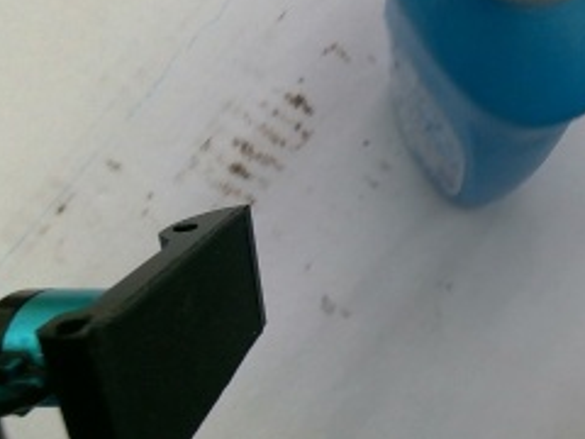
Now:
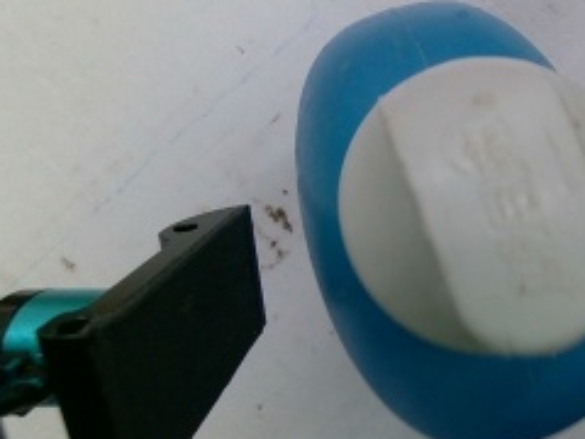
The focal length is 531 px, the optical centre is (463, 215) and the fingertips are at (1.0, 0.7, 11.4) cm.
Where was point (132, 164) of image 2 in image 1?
[156, 70]
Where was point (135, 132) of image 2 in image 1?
[153, 41]
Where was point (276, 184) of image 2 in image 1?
[293, 73]
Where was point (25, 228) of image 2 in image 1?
[67, 137]
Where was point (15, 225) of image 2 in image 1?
[57, 136]
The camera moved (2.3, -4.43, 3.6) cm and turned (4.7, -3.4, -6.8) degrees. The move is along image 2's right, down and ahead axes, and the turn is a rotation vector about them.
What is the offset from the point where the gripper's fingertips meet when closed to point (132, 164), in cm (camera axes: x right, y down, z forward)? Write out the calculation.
Same point in image 1: (156, 70)
Lens distortion: small
Corrected for the turn = (156, 70) rotated by (-4.7, 3.4, 6.8) degrees = (218, 88)
Parallax in x = 218 - 132 = 86 px
Pixels from centre = 218 - 463 = -245 px
Depth = (focal length * move right - pixels from centre * move ahead) / parallax = (531 * 2.3 - (-245) * 3.6) / 86 = (1221.3 - (-882)) / 86 = 2103.3 / 86 = 24.5 cm
Right of the camera ~ -15.5 cm
Down from the camera ~ -2.3 cm
From the fingertips = (right, down, depth) - fingertips = (-15.5, -2.3, 24.5) - (1.0, 0.7, 11.4) = (-16.5, -3.0, 13.1) cm
Between the fingers? no
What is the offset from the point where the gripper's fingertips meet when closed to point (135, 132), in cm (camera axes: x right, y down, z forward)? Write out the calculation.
Same point in image 1: (153, 41)
Lens distortion: small
Corrected for the turn = (153, 41) rotated by (-4.7, 3.4, 6.8) degrees = (220, 61)
Parallax in x = 220 - 135 = 85 px
Pixels from centre = 220 - 463 = -243 px
Depth = (focal length * move right - pixels from centre * move ahead) / parallax = (531 * 2.3 - (-243) * 3.6) / 85 = (1221.3 - (-874.8)) / 85 = 2096.1 / 85 = 24.7 cm
Right of the camera = (x - centre x) * depth / focal length = (135 - 463) * 24.7 / 531 = -15.3 cm
Down from the camera = (y - centre y) * depth / focal length = (132 - 215) * 24.7 / 531 = -3.9 cm
From the fingertips = (right, down, depth) - fingertips = (-15.3, -3.9, 24.7) - (1.0, 0.7, 11.4) = (-16.3, -4.6, 13.3) cm
Between the fingers? no
